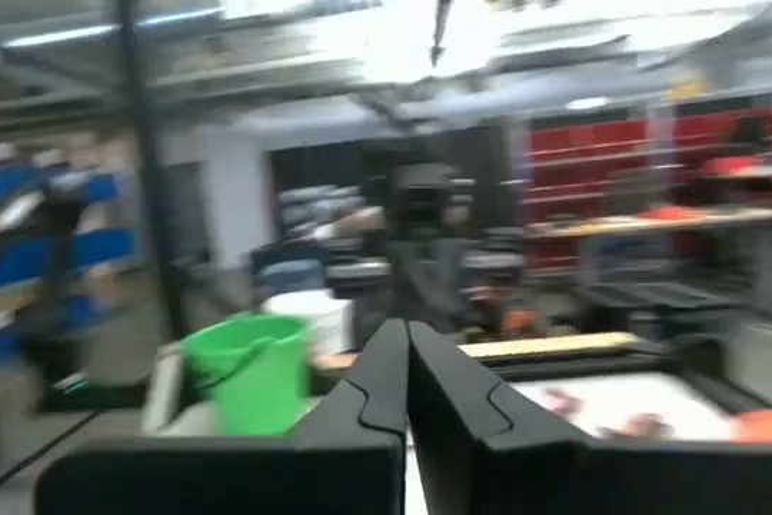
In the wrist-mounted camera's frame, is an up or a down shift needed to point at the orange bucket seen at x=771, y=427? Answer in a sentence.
That's a move down.
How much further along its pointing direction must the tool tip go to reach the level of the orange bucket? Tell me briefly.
Around 0.168 m to go.
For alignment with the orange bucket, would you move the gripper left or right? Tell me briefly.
Right, judging by the image.
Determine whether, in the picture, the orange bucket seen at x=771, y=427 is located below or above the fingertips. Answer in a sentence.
In the picture, the orange bucket seen at x=771, y=427 is below the fingertips.
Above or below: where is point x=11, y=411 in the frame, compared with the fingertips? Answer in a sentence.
Point x=11, y=411 appears below the fingertips in the frame.
